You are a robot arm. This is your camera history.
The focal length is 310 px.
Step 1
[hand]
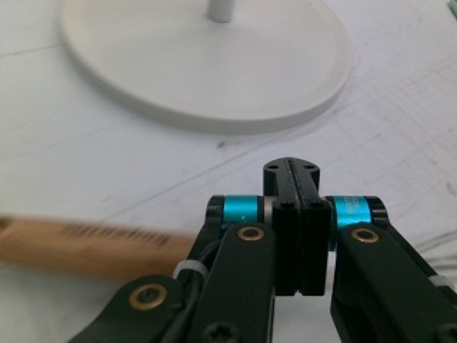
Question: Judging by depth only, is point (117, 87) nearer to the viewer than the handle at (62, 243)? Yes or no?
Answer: no

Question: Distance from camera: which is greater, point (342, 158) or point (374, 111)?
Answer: point (374, 111)

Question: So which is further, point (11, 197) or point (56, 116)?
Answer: point (56, 116)

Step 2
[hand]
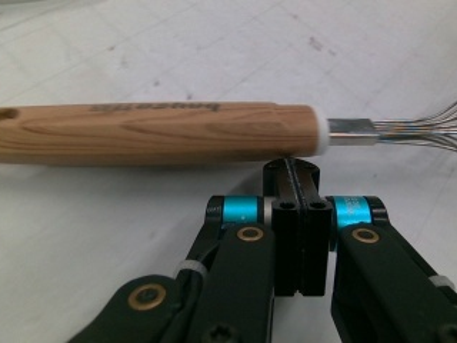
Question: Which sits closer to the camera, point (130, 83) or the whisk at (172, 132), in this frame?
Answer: the whisk at (172, 132)

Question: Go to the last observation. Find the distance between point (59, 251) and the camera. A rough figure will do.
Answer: 10 centimeters

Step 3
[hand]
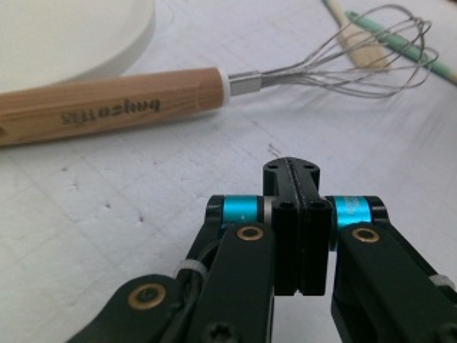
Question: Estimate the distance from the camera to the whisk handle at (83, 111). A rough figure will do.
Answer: 14 centimeters

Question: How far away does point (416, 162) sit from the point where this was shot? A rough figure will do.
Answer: 18 centimeters

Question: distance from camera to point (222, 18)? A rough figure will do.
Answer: 23 centimeters

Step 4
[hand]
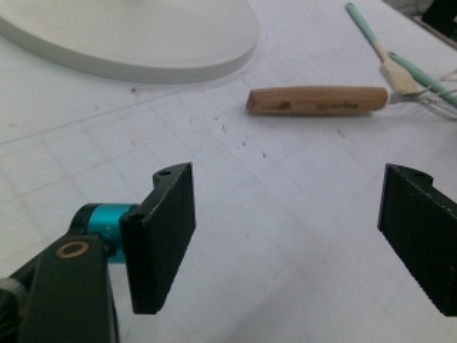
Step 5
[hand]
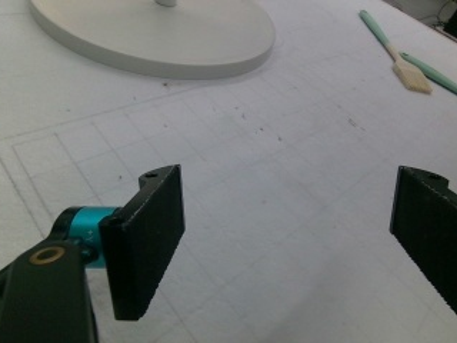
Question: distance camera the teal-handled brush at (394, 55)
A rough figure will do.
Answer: 35 centimeters

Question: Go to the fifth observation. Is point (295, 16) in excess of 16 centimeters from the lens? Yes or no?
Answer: yes

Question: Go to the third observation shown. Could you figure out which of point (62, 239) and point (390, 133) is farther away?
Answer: point (390, 133)

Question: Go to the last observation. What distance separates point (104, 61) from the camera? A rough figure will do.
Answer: 23 centimeters

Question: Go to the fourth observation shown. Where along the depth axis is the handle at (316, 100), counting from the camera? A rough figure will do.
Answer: 22 centimeters

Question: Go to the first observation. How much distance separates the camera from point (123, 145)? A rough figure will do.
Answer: 17 centimeters

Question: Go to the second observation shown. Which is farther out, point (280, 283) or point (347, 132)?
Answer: point (347, 132)

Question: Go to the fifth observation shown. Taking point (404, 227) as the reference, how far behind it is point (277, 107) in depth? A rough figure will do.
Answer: 14 centimeters

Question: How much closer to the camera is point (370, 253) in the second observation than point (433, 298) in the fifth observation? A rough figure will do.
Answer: 9 centimeters

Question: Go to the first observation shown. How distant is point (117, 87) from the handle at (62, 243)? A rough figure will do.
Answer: 9 centimeters

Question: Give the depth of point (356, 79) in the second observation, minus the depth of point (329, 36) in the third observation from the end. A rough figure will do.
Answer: -10 centimeters

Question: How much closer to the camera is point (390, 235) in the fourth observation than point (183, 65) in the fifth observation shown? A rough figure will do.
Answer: 13 centimeters

